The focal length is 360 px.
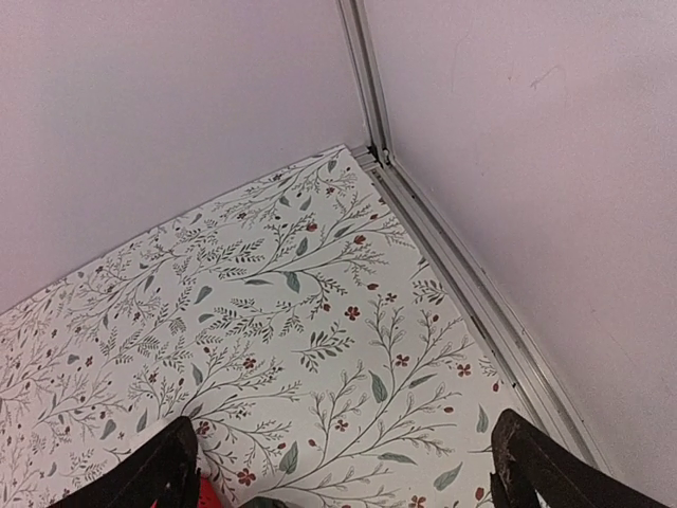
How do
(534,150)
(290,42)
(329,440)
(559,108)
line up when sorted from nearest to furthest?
(559,108)
(534,150)
(329,440)
(290,42)

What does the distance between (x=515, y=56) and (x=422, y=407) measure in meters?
0.305

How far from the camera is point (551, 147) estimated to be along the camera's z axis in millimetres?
222

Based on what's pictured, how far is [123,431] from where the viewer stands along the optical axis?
35.0 cm

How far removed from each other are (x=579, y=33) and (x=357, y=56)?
391 millimetres

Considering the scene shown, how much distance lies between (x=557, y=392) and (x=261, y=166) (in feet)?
1.743

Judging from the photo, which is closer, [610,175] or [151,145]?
[610,175]

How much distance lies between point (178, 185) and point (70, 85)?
0.247 metres

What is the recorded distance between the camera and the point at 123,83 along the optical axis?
409mm

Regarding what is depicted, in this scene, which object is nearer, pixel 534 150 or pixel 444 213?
pixel 534 150

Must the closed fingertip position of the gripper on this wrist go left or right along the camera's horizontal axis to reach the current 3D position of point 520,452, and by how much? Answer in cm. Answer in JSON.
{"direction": "right", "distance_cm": 4.5}

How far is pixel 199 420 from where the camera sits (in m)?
0.346

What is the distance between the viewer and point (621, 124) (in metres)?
0.151

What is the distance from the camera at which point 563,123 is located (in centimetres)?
19.9

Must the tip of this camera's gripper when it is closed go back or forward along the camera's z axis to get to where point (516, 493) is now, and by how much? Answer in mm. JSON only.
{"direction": "back", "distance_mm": 18}

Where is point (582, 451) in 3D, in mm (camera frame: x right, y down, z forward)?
(220, 180, 241)

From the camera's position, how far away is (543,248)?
0.281 metres

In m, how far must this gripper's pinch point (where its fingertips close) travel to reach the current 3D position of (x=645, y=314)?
0.217

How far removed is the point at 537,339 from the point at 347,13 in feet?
1.568

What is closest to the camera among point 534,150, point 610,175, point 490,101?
point 610,175

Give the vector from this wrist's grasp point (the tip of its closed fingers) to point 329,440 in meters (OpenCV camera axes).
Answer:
(-0.011, 0.124, 0.215)

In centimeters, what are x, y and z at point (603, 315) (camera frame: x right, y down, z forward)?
(20.3, 4.9, 22.3)

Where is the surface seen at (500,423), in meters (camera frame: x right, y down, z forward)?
(0.046, 0.049, 0.089)

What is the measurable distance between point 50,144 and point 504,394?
682mm

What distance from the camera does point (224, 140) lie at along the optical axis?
20.84 inches

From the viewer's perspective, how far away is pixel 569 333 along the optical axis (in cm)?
27.3

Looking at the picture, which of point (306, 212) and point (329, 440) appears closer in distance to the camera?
point (329, 440)
